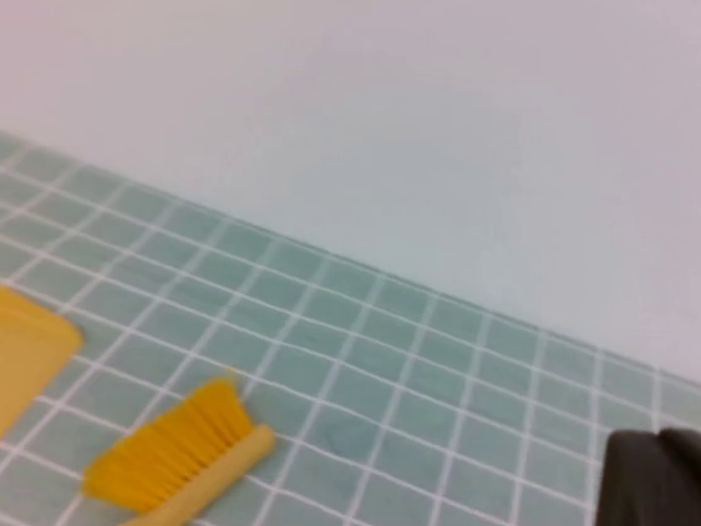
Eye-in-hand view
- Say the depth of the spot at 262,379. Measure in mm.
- Its depth is about 488 millimetres.
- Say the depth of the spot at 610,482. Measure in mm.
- Its depth is about 111 millimetres.
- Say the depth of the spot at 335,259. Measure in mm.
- Its depth is about 607 millimetres.
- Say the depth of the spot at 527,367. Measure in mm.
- Its depth is about 555 millimetres.
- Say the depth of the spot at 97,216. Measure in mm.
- Its depth is about 584 millimetres.
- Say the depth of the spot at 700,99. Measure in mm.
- Its depth is about 467 millimetres.
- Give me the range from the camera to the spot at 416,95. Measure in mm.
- Roughly 521 millimetres.
